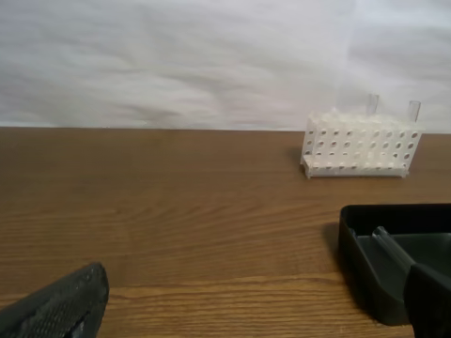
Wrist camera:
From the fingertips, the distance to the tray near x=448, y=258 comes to 13.9 in.
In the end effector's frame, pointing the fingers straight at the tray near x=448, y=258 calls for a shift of 8.8 in to the right and 7.0 in down.
